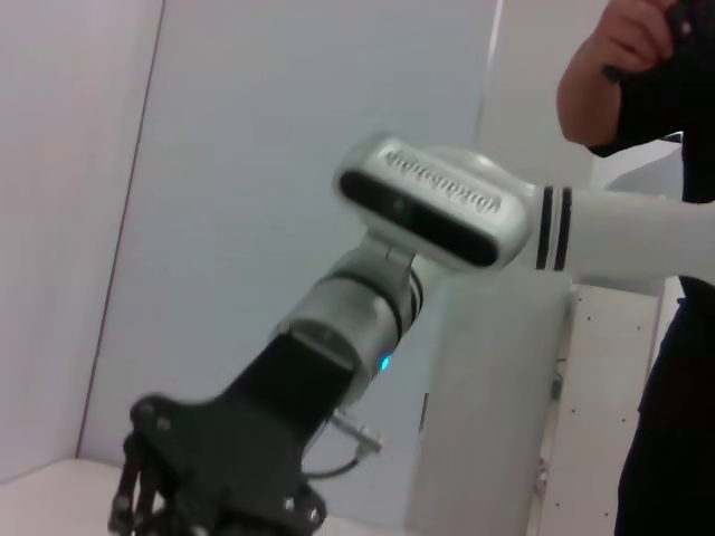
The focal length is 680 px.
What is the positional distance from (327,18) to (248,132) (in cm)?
16.5

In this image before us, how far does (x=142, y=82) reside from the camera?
2.663ft

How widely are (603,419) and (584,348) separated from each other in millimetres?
188

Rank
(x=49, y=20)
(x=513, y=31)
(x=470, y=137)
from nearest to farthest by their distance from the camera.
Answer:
(x=49, y=20), (x=470, y=137), (x=513, y=31)

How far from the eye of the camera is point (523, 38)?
184.6 cm

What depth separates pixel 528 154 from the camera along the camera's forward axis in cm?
182.8

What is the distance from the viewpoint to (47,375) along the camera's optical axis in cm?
71.2

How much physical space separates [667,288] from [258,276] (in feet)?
4.71

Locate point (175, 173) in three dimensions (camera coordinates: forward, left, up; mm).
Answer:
(818, 209, 117)

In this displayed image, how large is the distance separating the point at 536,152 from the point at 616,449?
80.9 centimetres

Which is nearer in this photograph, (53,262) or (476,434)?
(53,262)

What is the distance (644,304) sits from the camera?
1.83m

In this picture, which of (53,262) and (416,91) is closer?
(53,262)

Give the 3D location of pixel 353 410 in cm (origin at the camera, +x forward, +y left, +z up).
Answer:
(77.7, -0.4, -15.9)

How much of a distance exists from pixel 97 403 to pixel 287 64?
0.46 m

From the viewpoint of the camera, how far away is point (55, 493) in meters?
0.68

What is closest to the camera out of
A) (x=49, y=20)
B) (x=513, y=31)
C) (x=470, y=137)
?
(x=49, y=20)

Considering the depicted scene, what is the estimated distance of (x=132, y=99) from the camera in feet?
2.61

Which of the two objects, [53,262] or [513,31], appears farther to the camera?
[513,31]

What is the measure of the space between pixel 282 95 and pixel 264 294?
0.782ft

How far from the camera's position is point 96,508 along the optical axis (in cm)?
65.9

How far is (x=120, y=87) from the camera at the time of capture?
763mm

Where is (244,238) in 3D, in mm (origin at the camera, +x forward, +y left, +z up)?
(802, 125, 39)
